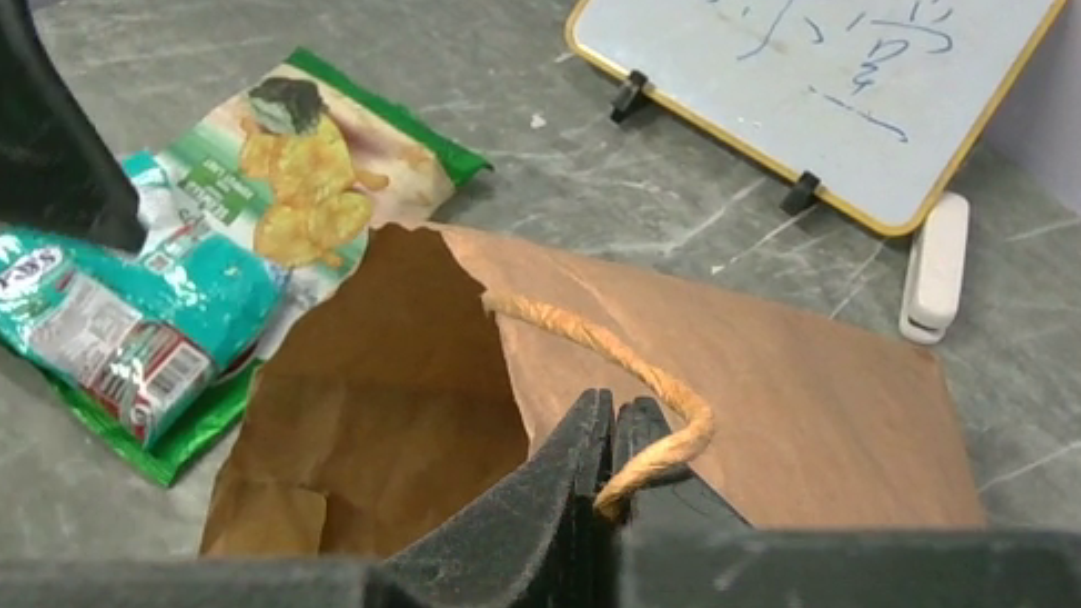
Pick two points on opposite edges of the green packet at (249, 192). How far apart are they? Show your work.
Actual size ≈ 26.8 cm
Edge pixels: (56, 389), (356, 84)
Apparent size = sqrt((356 - 56)^2 + (389 - 84)^2) = 428 px
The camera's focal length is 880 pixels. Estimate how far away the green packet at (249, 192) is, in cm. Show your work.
Distance from the camera = focal length * actual size / apparent size = 880 * 26.8 / 428 = 55.1 cm
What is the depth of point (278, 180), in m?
0.578
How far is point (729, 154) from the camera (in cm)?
64.6
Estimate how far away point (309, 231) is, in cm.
56.3
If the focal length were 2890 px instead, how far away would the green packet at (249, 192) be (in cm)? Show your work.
Distance from the camera = focal length * actual size / apparent size = 2890 * 26.8 / 428 = 181.0 cm
